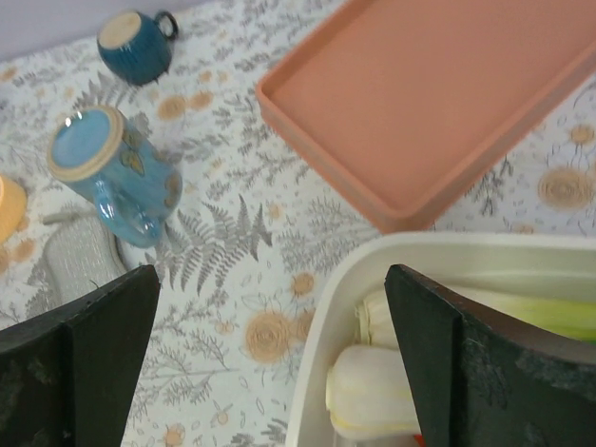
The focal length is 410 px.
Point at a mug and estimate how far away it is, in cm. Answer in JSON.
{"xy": [105, 162], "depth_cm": 35.7}
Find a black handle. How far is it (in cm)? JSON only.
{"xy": [162, 14], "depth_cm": 54.1}
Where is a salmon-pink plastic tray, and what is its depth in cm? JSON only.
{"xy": [428, 75], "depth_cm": 40.6}
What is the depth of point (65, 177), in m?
0.362
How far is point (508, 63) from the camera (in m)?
0.383
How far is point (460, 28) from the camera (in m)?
0.415
